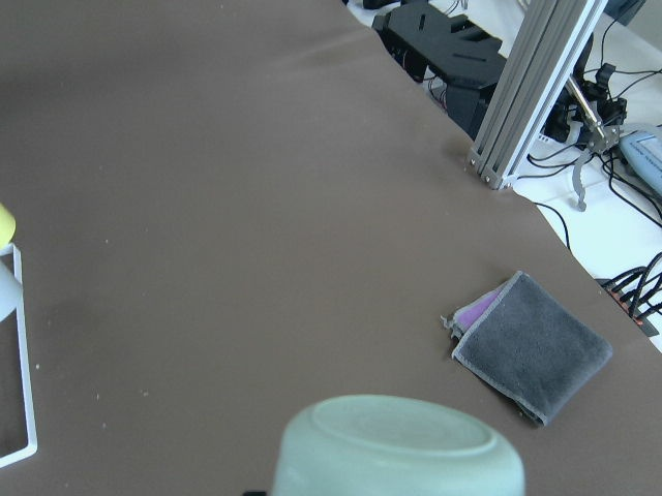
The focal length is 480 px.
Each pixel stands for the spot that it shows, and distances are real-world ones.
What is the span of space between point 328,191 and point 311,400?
0.268 meters

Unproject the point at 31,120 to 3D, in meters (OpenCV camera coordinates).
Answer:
(-0.412, -0.173, 0.653)

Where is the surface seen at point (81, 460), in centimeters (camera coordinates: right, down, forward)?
(-21.3, 18.1, 40.4)

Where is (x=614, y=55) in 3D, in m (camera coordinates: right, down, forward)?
(0.597, -0.405, 1.007)

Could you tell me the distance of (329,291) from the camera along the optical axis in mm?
519

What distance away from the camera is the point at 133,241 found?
543 mm

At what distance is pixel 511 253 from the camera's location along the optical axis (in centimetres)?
56.4

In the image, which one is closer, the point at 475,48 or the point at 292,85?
the point at 292,85

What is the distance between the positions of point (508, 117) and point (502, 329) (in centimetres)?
24.6

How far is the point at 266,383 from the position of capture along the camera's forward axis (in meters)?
0.454

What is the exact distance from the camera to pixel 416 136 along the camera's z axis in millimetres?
682

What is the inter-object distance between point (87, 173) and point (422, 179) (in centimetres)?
42.8

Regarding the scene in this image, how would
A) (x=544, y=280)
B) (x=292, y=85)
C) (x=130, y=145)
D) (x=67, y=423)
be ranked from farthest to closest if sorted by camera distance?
(x=292, y=85), (x=130, y=145), (x=544, y=280), (x=67, y=423)

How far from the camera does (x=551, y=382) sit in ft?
1.507

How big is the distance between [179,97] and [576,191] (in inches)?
25.03

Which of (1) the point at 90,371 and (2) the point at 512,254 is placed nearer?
(1) the point at 90,371

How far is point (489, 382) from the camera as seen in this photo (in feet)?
1.514

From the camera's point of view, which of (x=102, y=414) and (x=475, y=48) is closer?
(x=102, y=414)

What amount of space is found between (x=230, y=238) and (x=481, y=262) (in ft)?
0.960

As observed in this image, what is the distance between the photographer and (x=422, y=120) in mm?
705

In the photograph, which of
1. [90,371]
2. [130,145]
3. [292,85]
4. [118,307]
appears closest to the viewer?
[90,371]

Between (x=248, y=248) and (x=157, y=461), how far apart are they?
0.771 ft

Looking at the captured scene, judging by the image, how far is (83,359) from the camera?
0.457 meters
